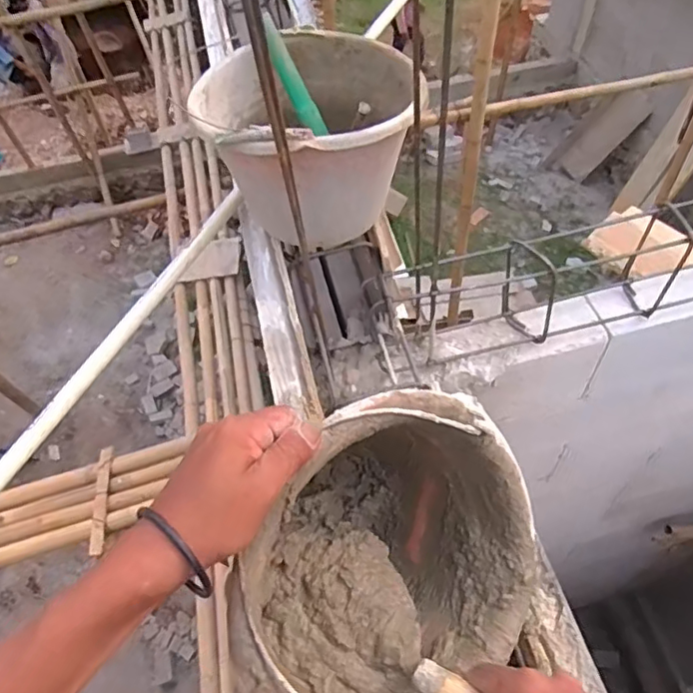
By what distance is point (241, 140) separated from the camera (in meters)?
0.65

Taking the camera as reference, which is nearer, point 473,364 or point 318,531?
point 318,531

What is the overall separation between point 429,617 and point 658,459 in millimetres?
1325

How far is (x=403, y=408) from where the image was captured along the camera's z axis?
1.311 ft

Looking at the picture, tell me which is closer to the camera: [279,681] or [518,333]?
[279,681]

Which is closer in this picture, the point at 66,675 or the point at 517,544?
the point at 66,675

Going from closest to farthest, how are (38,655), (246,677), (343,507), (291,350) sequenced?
1. (38,655)
2. (246,677)
3. (343,507)
4. (291,350)

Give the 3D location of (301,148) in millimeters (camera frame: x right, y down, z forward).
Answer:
(-50, -219, 644)

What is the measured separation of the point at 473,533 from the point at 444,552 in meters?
0.04

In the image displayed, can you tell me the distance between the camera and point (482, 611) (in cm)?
47.7

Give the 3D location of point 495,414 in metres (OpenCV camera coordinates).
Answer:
(0.275, 0.126, 1.076)

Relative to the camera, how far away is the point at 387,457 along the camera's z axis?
0.56 m

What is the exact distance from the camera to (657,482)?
171.3cm

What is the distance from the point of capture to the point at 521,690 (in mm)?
338

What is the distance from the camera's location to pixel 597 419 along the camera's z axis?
1.52 m

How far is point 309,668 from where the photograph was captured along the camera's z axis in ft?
1.35

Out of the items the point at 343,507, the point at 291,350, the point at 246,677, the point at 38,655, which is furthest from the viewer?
the point at 291,350

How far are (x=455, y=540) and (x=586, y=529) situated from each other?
5.500 feet

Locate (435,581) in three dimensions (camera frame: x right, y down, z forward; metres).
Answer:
(0.079, 0.208, 0.516)

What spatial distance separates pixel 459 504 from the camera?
0.51m

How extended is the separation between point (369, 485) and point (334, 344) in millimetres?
437

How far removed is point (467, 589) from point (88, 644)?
31.4 cm

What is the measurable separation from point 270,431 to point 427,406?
0.12m
